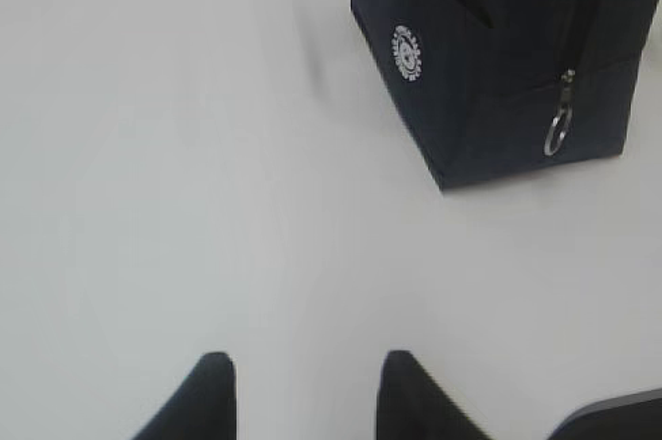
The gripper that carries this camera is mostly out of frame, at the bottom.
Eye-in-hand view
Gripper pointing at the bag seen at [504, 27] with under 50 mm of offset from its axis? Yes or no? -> no
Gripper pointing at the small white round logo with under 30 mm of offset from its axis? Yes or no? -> no
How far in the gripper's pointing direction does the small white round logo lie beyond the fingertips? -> 325 mm
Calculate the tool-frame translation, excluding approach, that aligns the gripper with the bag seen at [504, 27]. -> right: 100 mm, up: 47 mm
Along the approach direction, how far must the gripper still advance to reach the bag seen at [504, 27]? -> 244 mm
